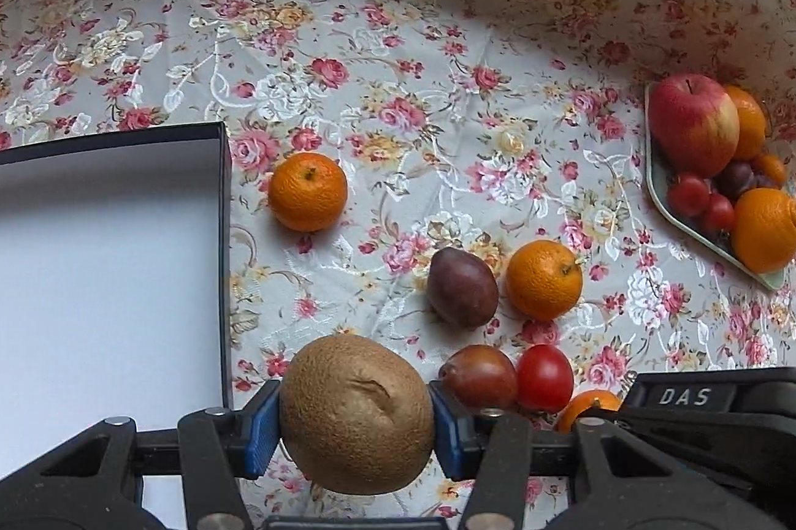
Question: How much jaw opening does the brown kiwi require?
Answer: 1.6 inches

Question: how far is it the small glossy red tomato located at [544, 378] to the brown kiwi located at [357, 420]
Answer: About 5.4 inches, straight-line.

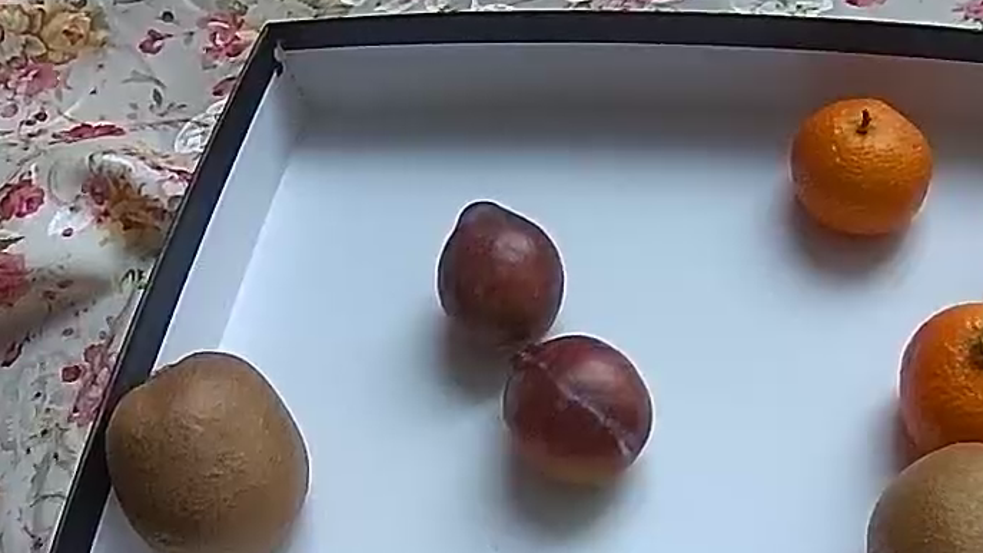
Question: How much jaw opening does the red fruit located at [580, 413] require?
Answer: 1.5 inches

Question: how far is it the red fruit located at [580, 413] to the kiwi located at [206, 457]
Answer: About 3.6 inches, straight-line.

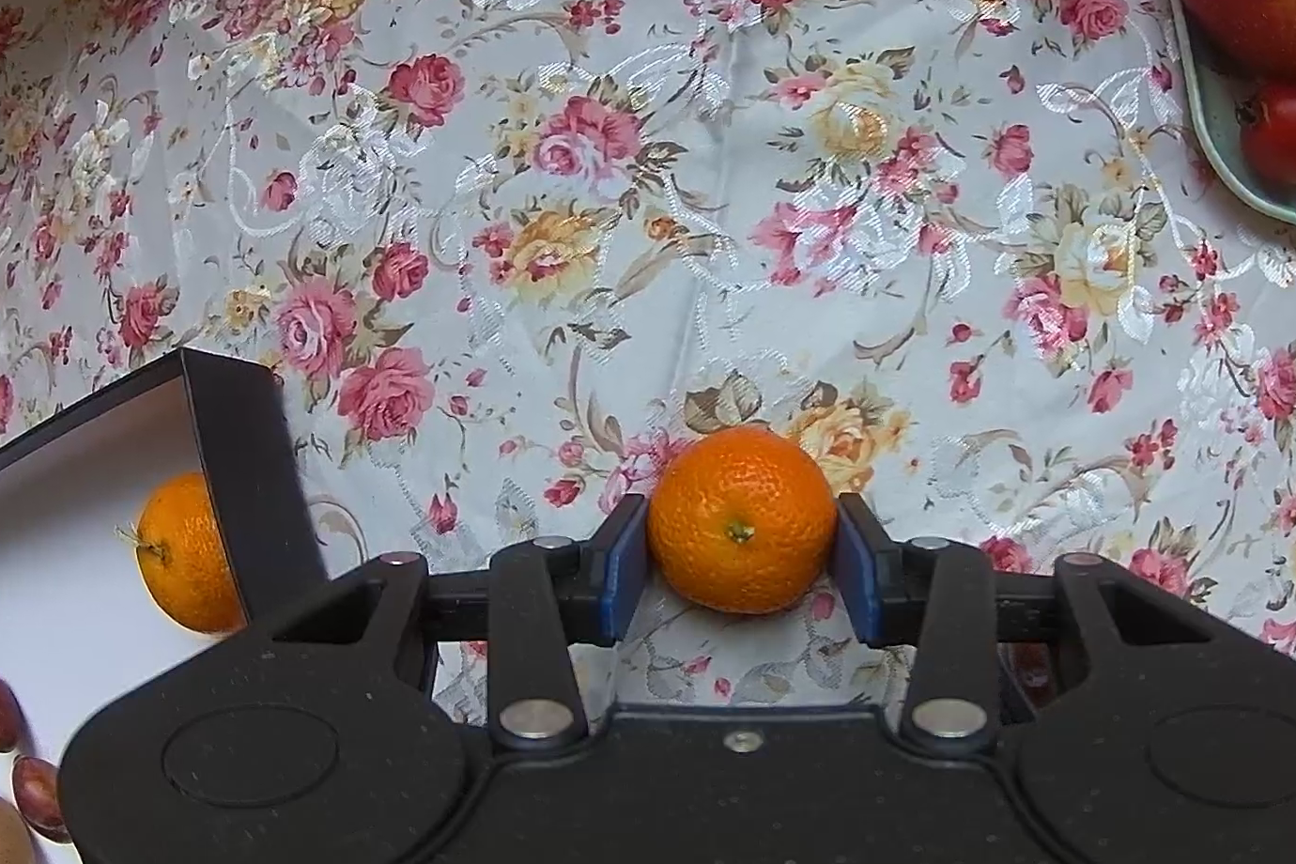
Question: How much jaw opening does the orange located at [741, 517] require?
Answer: 1.5 inches

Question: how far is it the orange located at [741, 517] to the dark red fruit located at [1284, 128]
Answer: About 7.8 inches, straight-line.

